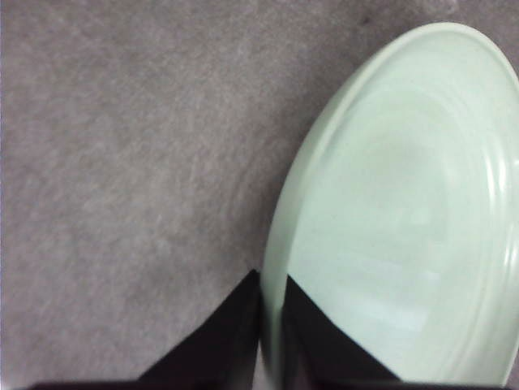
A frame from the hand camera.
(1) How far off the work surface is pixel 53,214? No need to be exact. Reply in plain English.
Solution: Relative to the work surface, the height of pixel 53,214 is 0 cm.
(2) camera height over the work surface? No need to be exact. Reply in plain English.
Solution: The lens's height over the work surface is 19 cm.
